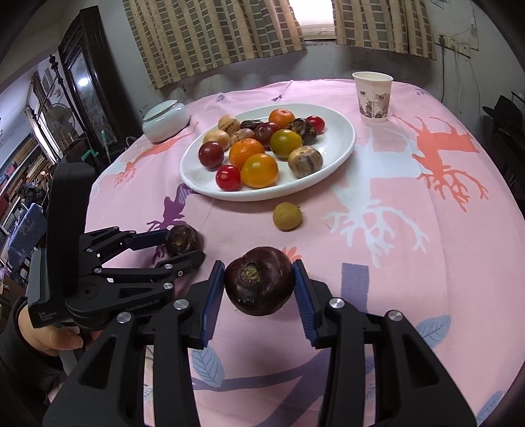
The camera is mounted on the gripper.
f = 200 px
How wide should I open the fingers to get around the held fruit at (259, 281)?
a. 1.2 centimeters b. 2.2 centimeters c. 4.0 centimeters d. 0.6 centimeters
Answer: c
Tell me the distance from the viewpoint to the held fruit at (259, 281).
a. 10.3 centimeters b. 19.4 centimeters c. 5.5 centimeters
Answer: a
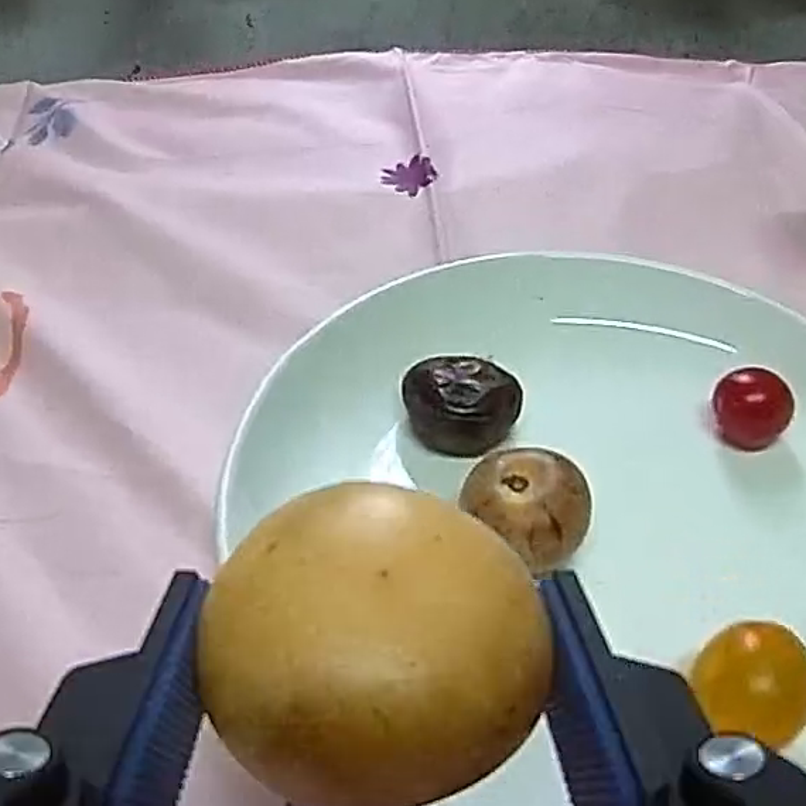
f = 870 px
Tell me the distance from the viewpoint to the round yellow-tan fruit at (372, 646).
a. 18.9 centimeters b. 9.5 centimeters
Answer: b
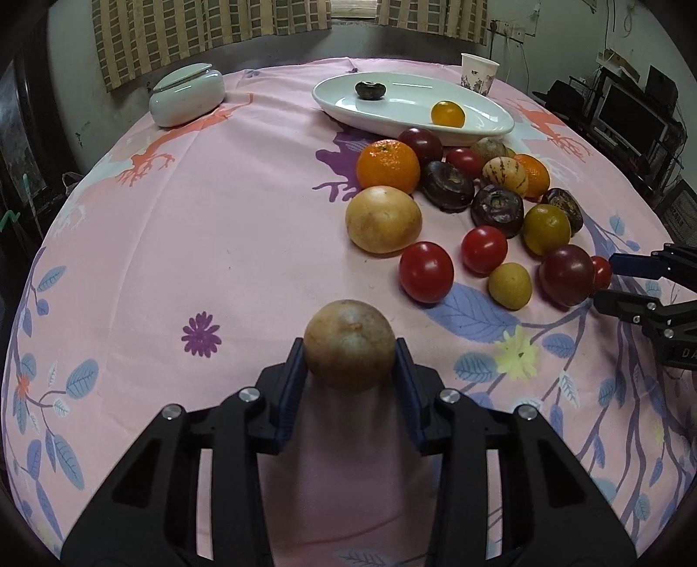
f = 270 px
Tell me the distance from the viewpoint to the tan round fruit at (350, 343).
a. 6.0 centimeters b. 15.7 centimeters c. 25.4 centimeters d. 9.7 centimeters
Answer: d
